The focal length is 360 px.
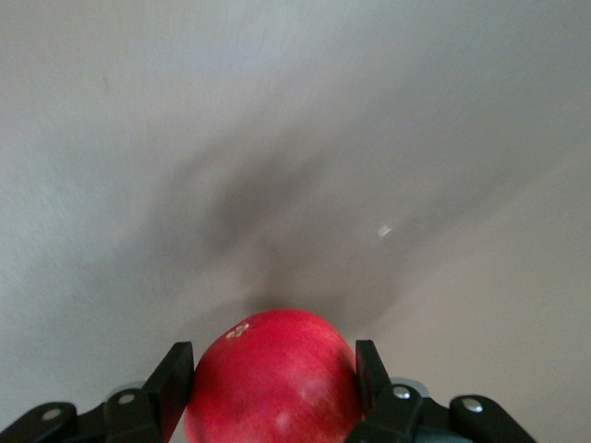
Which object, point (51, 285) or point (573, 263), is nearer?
point (51, 285)

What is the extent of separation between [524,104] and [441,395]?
203mm

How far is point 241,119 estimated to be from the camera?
172 millimetres

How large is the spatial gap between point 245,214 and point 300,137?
0.049 meters

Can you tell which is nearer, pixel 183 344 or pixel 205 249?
pixel 183 344

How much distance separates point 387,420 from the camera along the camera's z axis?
93mm

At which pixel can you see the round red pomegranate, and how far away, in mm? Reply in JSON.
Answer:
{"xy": [277, 378], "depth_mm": 128}

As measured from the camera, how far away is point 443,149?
0.192 meters

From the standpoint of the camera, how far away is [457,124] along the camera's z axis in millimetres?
188

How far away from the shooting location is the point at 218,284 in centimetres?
20.1

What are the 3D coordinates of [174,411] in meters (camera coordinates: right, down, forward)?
(-0.044, 0.068, 0.127)

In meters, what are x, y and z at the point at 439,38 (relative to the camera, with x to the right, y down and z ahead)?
(0.068, -0.089, 0.171)

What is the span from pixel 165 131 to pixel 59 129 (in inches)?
1.84

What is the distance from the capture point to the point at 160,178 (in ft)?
0.577

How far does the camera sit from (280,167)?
183mm

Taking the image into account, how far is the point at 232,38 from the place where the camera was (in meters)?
0.159

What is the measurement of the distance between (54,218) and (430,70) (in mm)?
200

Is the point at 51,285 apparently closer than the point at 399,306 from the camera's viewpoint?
Yes
